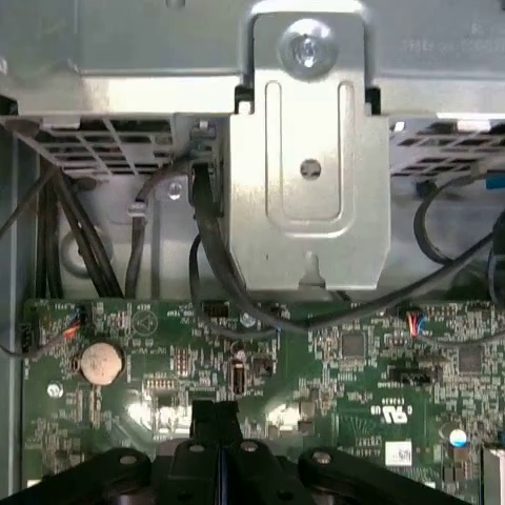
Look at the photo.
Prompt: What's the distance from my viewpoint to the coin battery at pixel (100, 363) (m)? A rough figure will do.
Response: 0.20

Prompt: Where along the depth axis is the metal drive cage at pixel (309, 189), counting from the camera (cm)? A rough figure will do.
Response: 12

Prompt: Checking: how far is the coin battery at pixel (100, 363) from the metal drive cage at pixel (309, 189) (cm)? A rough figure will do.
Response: 13

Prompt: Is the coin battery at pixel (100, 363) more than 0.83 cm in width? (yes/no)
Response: Yes

